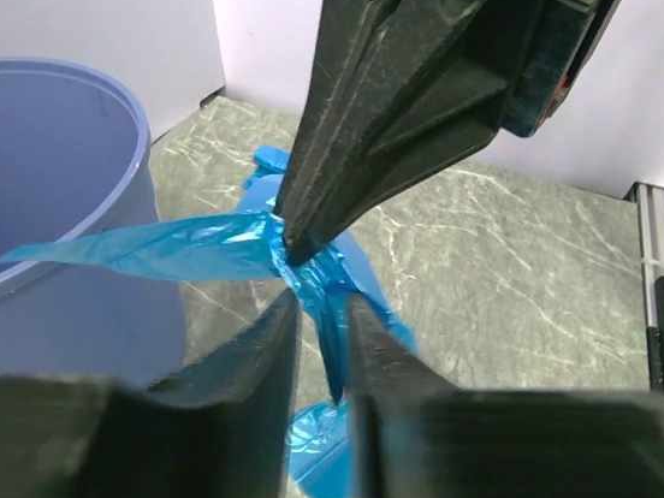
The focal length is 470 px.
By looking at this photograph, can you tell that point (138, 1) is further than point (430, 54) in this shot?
Yes

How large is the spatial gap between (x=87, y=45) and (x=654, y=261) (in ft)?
2.57

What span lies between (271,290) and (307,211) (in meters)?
0.45

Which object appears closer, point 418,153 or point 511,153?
point 418,153

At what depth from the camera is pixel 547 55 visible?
0.12 meters

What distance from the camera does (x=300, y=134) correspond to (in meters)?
0.12

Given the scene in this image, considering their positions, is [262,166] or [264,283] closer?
[264,283]

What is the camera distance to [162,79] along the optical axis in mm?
726

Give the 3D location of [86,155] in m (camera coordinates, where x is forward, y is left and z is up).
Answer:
(0.405, 0.211, 0.080)

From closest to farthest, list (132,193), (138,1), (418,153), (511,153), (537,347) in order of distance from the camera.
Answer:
(418,153), (132,193), (537,347), (138,1), (511,153)

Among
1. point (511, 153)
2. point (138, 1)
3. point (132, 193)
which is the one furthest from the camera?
point (511, 153)

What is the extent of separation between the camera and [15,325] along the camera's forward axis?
26.0 centimetres

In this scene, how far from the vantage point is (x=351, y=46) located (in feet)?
0.35

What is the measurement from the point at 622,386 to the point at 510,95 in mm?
487

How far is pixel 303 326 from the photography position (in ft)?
1.75

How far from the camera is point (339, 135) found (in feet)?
0.37

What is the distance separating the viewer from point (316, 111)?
117 millimetres

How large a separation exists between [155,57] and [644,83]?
2.249ft

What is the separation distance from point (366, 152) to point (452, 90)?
32 mm

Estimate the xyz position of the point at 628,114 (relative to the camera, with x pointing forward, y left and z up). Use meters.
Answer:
(0.646, -0.417, 0.189)

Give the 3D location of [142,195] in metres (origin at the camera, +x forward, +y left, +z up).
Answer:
(0.311, 0.125, 0.035)

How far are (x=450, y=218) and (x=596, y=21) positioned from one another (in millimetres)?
545

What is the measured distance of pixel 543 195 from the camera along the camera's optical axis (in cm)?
69.0
